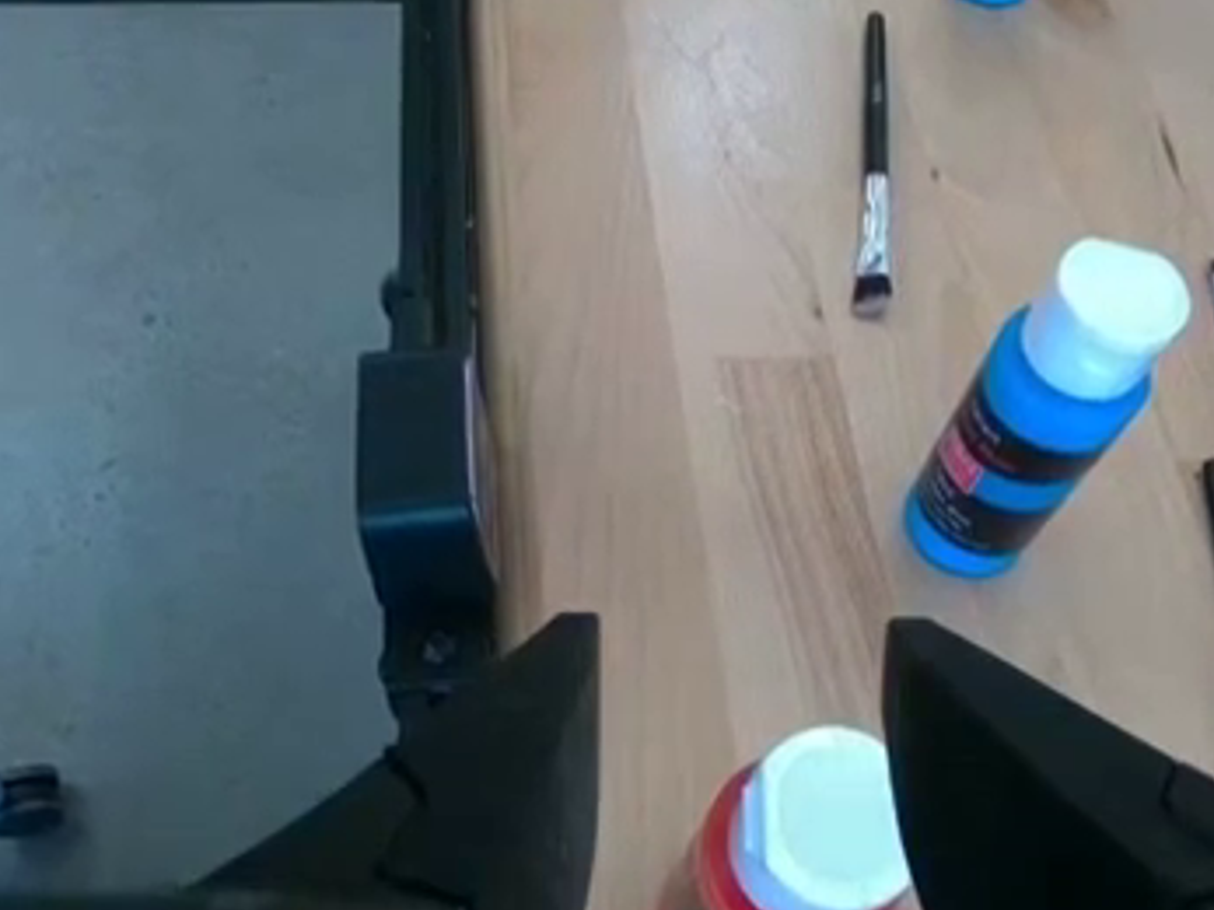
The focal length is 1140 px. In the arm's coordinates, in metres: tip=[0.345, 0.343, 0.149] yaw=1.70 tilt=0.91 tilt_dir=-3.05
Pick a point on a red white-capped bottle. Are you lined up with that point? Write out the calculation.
Red white-capped bottle: at (785, 869)
Spot straight below the gripper: (684, 888)
Error right in the picture ≈ 0.011 m
Error up in the picture ≈ -0.006 m
Picture right, in the arm's axes = (cos(yaw), sin(yaw)) = (cos(1.70), sin(1.70)) = (-0.129, 0.992)
Picture up, in the arm's axes = (-sin(yaw), cos(yaw)) = (-0.992, -0.129)
Move = error right * picture right + error up * picture up = 0.011 * (-0.129, 0.992) + (-0.006) * (-0.992, -0.129) = (0.005, 0.012) m
Goal = tip + move = (0.345, 0.343) + (0.005, 0.012) = (0.350, 0.355) m
Length of the move = sqrt(0.005^2 + 0.012^2) = 0.013 m
Lined up (within 0.02 m)? 0.013 < 0.02, so yes
